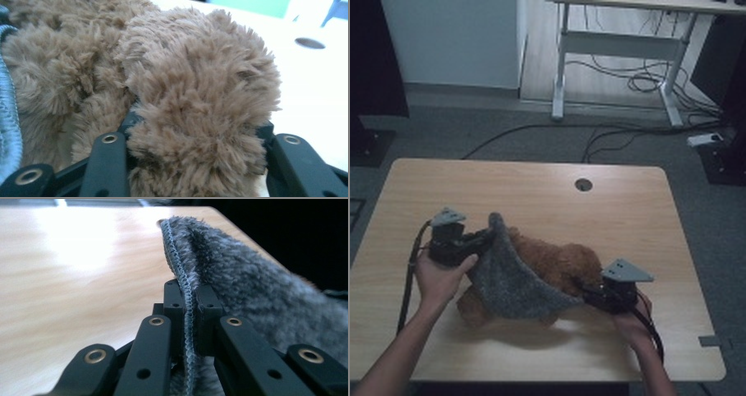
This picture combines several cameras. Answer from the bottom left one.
Taking 200mm as the threshold, is the grey cloth at pixel 246,281 beyond it from the camera? Answer: No.
What is the distance between the camera and point 345,270? I need it in mm. Answer: Around 769mm.
How far from the camera would you say point 143,344 is? I need it in mm. Answer: Around 64mm.
Which is nearer in depth, point 137,277 or point 32,301? Answer: Point 32,301.
